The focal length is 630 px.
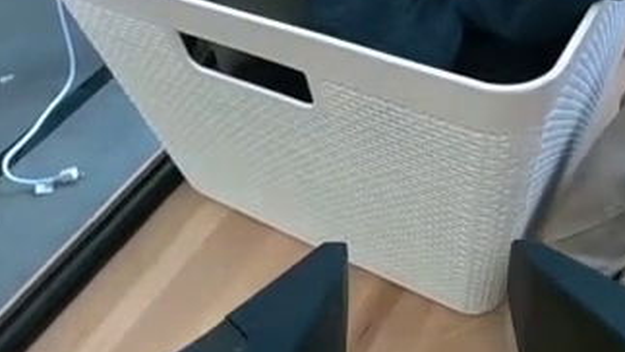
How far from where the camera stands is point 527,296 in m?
0.097

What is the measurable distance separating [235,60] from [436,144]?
11.2 cm

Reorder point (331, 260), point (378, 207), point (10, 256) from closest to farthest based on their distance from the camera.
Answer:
point (331, 260)
point (378, 207)
point (10, 256)

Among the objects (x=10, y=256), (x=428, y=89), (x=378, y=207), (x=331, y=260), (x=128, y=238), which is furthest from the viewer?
(x=10, y=256)

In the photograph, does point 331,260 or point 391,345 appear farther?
point 391,345

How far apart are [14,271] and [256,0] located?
1.369 meters

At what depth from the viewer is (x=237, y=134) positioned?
1.197 ft

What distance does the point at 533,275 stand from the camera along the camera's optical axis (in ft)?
0.306

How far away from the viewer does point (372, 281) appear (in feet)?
1.398

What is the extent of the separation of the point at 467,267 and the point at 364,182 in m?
0.078

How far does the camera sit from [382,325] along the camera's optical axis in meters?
0.407

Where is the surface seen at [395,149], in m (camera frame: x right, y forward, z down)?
(0.039, 0.287, -0.012)

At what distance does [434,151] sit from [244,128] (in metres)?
0.122

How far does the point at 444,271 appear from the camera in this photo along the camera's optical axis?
0.365 meters

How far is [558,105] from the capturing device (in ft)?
0.803

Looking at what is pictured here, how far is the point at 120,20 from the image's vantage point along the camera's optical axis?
32.8cm

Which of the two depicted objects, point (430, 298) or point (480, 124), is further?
point (430, 298)

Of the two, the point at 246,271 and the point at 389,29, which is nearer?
the point at 389,29

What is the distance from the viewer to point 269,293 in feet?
0.285

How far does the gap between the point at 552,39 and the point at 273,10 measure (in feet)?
0.439

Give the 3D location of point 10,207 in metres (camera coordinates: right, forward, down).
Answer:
(-0.742, 1.603, 0.079)

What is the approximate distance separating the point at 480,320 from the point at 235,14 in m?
0.250

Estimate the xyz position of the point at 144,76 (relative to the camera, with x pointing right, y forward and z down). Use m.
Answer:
(-0.096, 0.367, -0.057)
